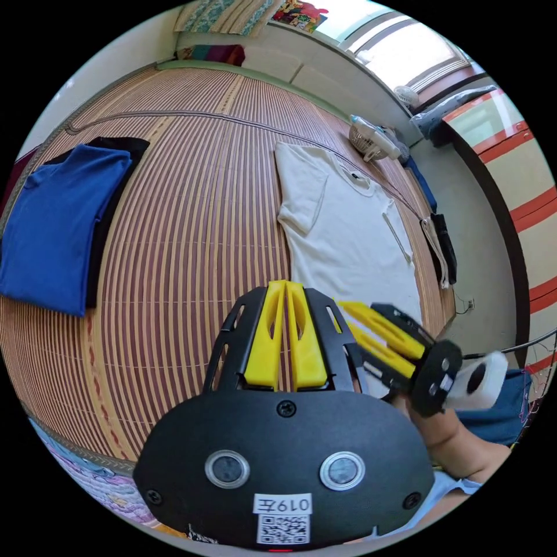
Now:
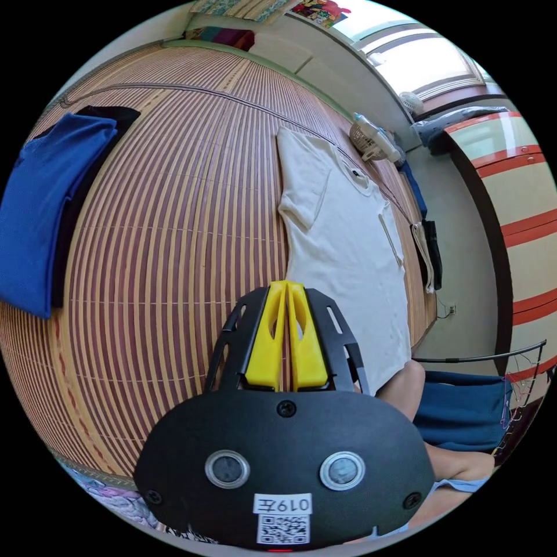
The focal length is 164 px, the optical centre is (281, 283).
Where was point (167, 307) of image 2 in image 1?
[187, 305]
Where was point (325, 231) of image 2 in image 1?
[324, 234]
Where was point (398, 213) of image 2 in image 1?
[405, 210]
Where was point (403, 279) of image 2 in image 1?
[414, 276]
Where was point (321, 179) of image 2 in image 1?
[318, 186]
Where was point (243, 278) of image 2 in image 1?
[250, 280]
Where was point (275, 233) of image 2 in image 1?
[277, 240]
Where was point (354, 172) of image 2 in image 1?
[354, 175]
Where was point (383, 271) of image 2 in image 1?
[389, 268]
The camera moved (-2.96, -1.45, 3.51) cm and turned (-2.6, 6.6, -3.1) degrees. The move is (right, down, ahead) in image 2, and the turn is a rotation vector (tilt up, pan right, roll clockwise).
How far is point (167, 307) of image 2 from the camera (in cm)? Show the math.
Match in image 1: (187, 305)
Lens distortion: too large to triangulate
Estimated depth ~ 17.1 cm
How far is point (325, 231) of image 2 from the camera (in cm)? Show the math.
Match in image 1: (324, 234)
Lens distortion: small
Without the rotation = (324, 234) rotated by (2.6, -6.6, 3.1) degrees = (308, 229)
Disparity in x = 308 - 325 = -17 px
Pixels from centre = 308 - 281 = 27 px
Depth = (focal length * move right - pixels from centre * move ahead) / disparity = (164 * (-2.96) - 27 * 3.51) / (-17) = (-485.44 - 94.77) / (-17) = -580.21 / (-17) = 34.1 cm
